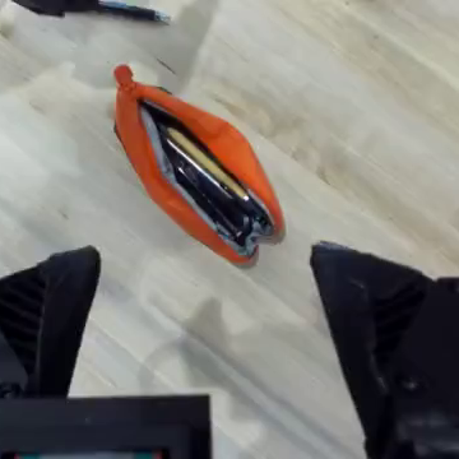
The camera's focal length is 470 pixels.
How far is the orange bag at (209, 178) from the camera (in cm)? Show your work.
Actual span: about 21.4 cm
Opposite edges: (119, 88), (268, 237)
Span in the image = sqrt((268 - 119)^2 + (237 - 88)^2) = 211 px
Distance = focal length * actual span / span in the image = 470 * 21.4 / 211 = 47.7 cm
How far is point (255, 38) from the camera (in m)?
0.553
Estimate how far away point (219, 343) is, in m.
0.506
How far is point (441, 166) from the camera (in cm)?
52.3
